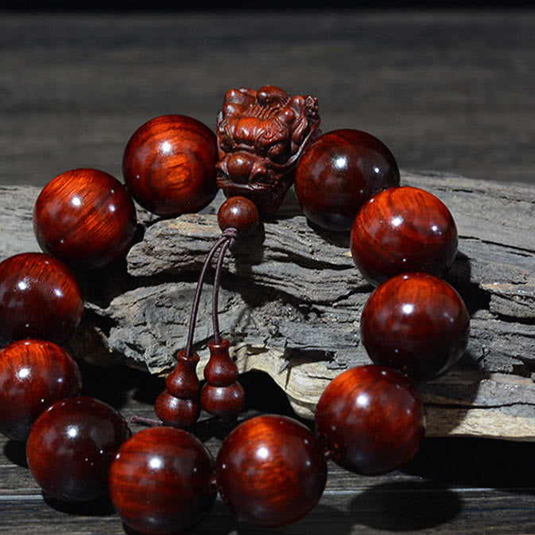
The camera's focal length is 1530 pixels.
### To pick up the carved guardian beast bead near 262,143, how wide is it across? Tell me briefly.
Just about 0.9 inches.

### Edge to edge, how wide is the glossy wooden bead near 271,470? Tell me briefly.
Looks like 0.8 inches.

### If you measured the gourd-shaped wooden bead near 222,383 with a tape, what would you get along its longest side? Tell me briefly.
Best guess, 0.6 inches.

